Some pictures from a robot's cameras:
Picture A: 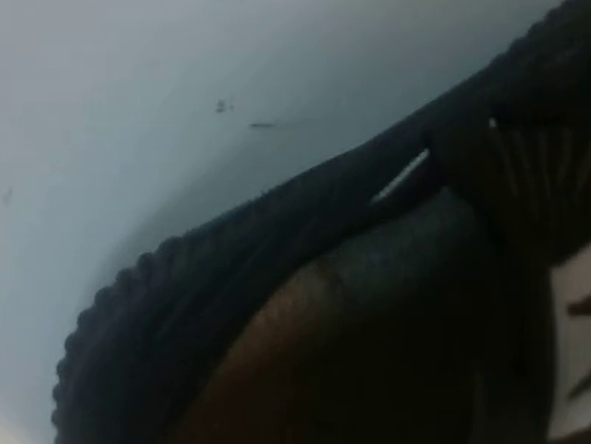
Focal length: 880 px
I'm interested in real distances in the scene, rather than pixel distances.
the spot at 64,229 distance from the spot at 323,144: 0.07 m
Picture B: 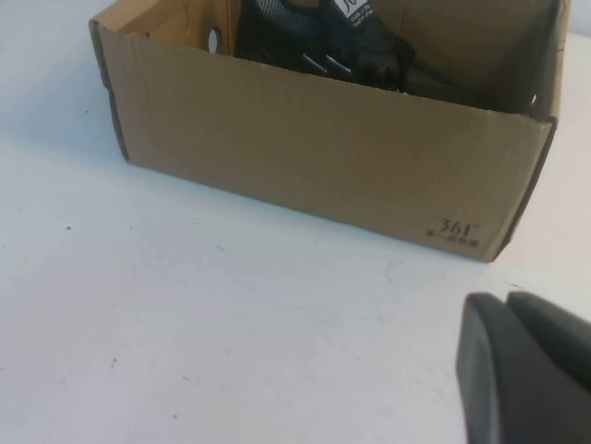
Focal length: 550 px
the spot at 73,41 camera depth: 0.64 m
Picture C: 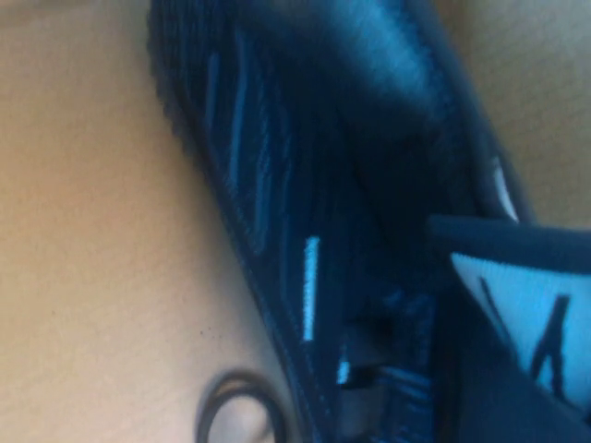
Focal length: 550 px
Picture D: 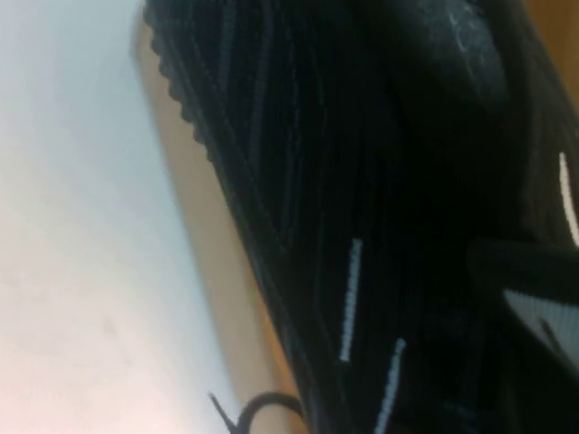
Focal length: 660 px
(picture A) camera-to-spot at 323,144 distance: 0.24 m
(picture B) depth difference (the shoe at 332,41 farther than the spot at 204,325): 0.12 m
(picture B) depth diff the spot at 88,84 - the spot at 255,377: 0.24 m
